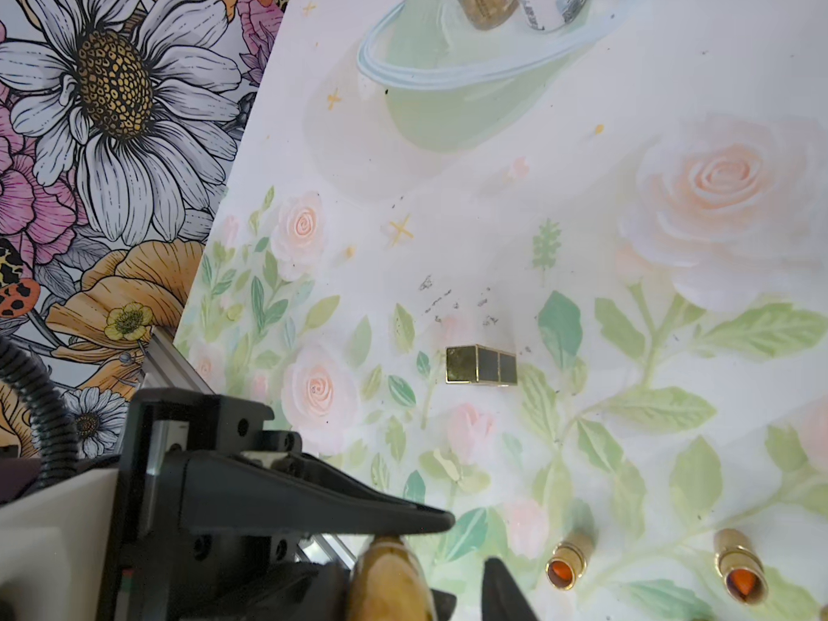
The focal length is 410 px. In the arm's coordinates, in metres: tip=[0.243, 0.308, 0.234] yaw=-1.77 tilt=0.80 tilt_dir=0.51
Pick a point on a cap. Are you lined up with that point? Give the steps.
Cap: at (390, 611)
Going straight down, the gripper lands at: (597, 456)
Gap right in the image ~ 0.004 m
Gap up in the image ~ -0.001 m
Image right, in the arm's axes = (cos(yaw), sin(yaw)) = (cos(-1.77), sin(-1.77)) = (-0.198, -0.980)
Image up, in the arm's axes = (-sin(yaw), cos(yaw)) = (0.980, -0.198)
Move = gap right * image right + gap up * image up = 0.004 * (-0.198, -0.980) + (-0.001) * (0.980, -0.198) = (-0.002, -0.004) m
New position = tip + move = (0.243, 0.308) + (-0.002, -0.004) = (0.241, 0.304) m
Distance to move = sqrt((-0.002)**2 + (-0.004)**2) = 0.004 m
Lined up (within 0.02 m)? 0.004 < 0.02, so yes
